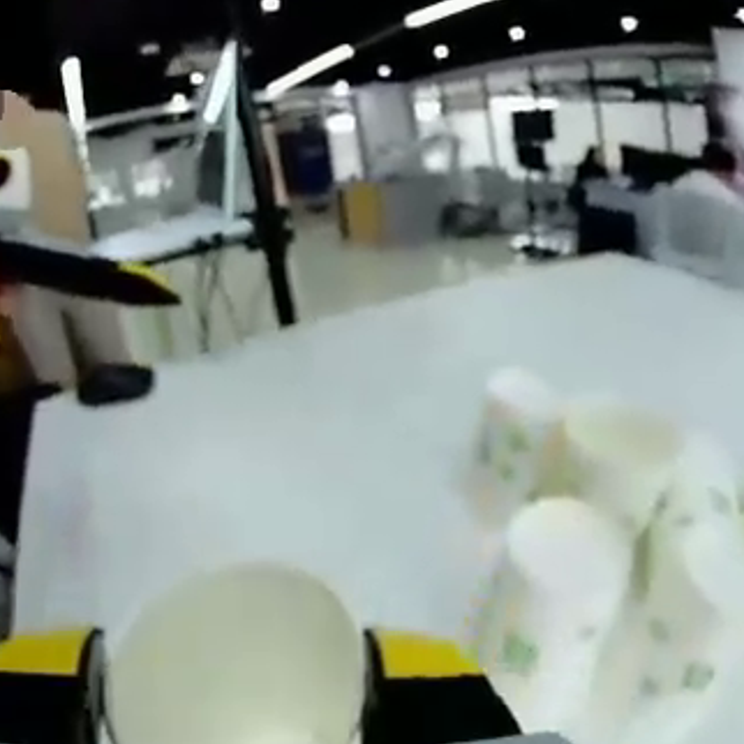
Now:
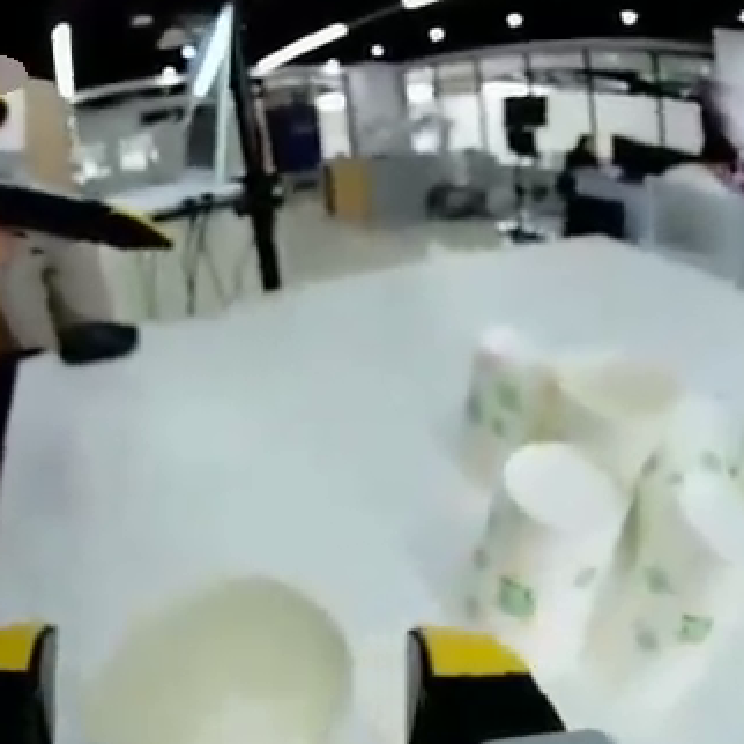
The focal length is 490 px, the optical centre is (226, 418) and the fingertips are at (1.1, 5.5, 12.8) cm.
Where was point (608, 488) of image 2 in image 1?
[613, 545]
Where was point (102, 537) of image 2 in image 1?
[120, 584]
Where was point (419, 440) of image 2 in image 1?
[427, 481]
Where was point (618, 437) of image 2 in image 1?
[625, 483]
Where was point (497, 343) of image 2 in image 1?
[506, 383]
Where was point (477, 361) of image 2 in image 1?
[486, 407]
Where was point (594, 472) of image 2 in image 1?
[600, 526]
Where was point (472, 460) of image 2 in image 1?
[480, 500]
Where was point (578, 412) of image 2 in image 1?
[586, 458]
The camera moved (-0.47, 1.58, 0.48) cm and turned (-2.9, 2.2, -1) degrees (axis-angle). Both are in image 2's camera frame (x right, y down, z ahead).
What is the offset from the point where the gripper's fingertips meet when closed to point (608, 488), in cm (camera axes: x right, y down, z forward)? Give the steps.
Match in image 1: (613, 545)
Lens distortion: too large to triangulate
Depth: about 14.2 cm
Right of the camera: about 14.4 cm
Down from the camera: about 2.6 cm
Offset = (right, down, depth) - fingertips = (14.4, 2.6, 14.2) - (1.1, 5.5, 12.8) = (13.3, -2.9, 1.4) cm
Is that point where the fingertips would close? no
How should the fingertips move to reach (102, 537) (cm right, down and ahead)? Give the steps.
Match in image 1: (120, 584)
Lens distortion: too large to triangulate
Depth: about 28.8 cm
Right of the camera: about -7.6 cm
Down from the camera: about 7.3 cm
Offset = (right, down, depth) - fingertips = (-7.6, 7.3, 28.8) - (1.1, 5.5, 12.8) = (-8.7, 1.8, 16.0) cm
Is that point where the fingertips would close? no
